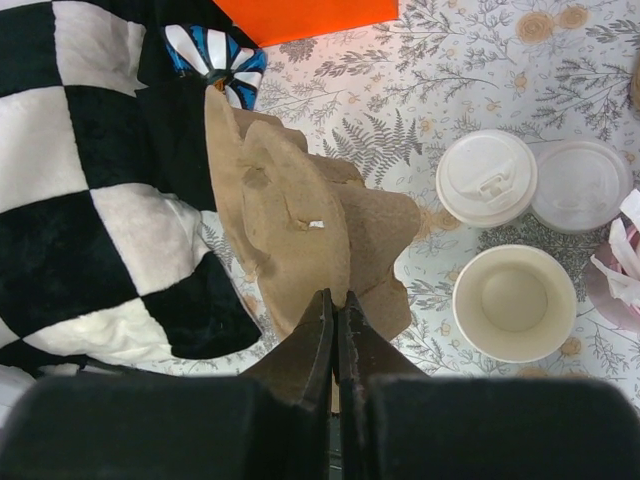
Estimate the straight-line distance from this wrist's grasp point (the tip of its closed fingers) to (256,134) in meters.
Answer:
0.07

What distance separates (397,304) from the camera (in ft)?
0.61

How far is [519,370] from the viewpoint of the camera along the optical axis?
45.4 centimetres

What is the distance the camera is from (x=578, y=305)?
0.44 m

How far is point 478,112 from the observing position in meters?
0.51

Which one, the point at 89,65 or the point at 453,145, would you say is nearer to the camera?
the point at 453,145

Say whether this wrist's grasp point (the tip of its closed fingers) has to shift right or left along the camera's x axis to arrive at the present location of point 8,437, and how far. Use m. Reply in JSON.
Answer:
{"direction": "left", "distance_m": 0.029}

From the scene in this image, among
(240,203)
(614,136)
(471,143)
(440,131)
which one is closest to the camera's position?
(240,203)

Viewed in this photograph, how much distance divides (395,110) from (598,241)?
28.0 cm

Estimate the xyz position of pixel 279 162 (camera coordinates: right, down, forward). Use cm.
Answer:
(-1.5, -3.0, 16.9)

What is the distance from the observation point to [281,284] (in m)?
0.20

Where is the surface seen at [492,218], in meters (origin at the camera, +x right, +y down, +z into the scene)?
(0.152, -0.019, 0.373)

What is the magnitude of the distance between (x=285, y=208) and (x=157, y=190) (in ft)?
1.61

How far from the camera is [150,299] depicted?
0.55 metres

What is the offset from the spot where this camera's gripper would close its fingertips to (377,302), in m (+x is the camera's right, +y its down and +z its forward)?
(0.018, 0.005, 0.027)

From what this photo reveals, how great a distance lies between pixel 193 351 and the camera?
59.7 cm

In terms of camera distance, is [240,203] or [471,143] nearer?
[240,203]

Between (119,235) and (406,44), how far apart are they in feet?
1.44

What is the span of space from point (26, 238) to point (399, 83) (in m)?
0.49

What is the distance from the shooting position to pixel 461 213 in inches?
15.14

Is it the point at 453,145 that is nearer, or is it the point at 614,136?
the point at 453,145

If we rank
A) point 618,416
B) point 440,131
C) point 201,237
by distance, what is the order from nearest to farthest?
point 618,416, point 440,131, point 201,237

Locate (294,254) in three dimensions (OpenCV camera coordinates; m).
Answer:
(-0.011, 0.006, 0.189)

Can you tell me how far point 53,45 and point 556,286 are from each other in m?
0.67

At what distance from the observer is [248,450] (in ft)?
0.10

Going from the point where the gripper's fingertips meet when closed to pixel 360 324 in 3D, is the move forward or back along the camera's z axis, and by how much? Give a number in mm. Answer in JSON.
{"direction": "back", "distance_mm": 42}

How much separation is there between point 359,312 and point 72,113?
1.936ft
